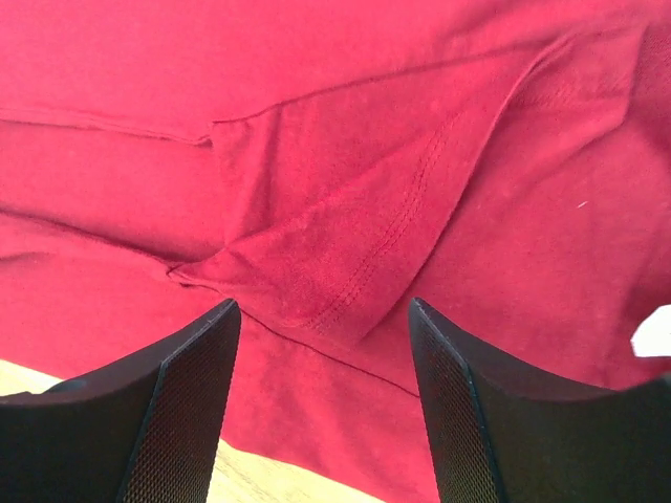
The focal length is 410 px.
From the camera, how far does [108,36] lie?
0.719 feet

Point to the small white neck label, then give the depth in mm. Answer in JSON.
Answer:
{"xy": [652, 333], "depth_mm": 167}

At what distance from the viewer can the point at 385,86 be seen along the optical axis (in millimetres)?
184

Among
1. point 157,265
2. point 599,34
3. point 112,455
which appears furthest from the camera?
point 157,265

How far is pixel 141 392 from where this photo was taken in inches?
3.06

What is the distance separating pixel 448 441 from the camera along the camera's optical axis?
9.9cm

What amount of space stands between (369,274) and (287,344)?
0.06 m

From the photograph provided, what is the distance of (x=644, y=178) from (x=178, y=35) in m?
0.23

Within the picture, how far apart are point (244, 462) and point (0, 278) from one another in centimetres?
20.0

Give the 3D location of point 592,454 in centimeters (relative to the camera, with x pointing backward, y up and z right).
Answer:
(-4.7, -2.3, 3.0)

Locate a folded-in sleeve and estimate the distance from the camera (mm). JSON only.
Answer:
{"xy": [356, 210], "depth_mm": 198}

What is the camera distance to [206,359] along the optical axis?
0.371 feet

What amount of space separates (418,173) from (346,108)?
0.04 metres

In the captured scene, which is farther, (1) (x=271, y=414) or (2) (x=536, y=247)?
(1) (x=271, y=414)

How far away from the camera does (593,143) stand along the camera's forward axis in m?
0.17

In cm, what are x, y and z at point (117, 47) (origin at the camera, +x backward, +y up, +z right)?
(-21.9, 11.1, -11.9)

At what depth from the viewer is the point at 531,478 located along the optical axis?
61mm

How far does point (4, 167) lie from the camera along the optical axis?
0.831ft

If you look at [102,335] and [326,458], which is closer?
[326,458]
